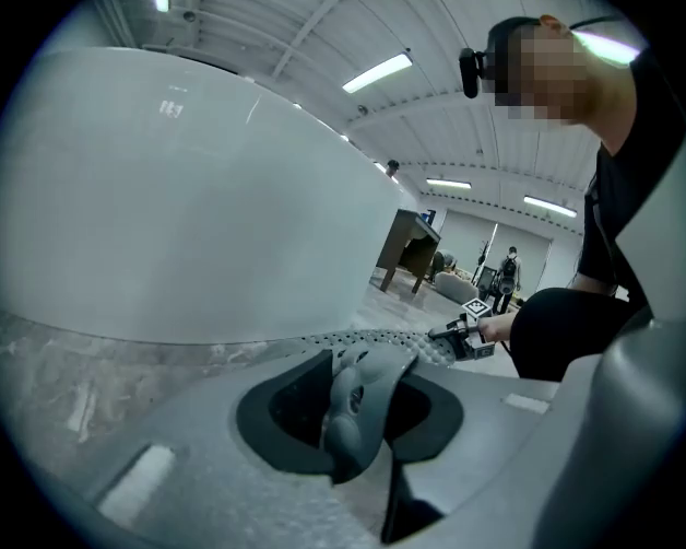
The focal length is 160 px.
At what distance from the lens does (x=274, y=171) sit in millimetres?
276

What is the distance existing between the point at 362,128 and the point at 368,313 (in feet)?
13.746

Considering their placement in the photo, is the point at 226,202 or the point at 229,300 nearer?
the point at 226,202

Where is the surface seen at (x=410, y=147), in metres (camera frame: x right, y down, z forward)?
(1.583, -3.004, 3.150)

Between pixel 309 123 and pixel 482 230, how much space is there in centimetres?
581.2

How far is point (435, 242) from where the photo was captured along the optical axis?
1836mm

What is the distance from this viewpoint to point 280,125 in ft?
0.776

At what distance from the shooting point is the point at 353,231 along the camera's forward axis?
472 millimetres

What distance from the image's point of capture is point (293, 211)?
33.8cm

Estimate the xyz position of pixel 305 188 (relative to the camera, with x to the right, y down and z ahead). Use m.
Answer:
(-0.082, -0.187, 0.330)

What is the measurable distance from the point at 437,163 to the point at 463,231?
234.1 centimetres

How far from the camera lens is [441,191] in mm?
4743

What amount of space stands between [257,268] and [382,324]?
686 mm

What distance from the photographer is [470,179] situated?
10.462ft

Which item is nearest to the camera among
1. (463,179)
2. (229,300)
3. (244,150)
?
(244,150)

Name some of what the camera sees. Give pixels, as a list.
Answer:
- tub wall (156, 214)

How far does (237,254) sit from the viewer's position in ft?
0.997

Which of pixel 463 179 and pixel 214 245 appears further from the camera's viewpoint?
pixel 463 179
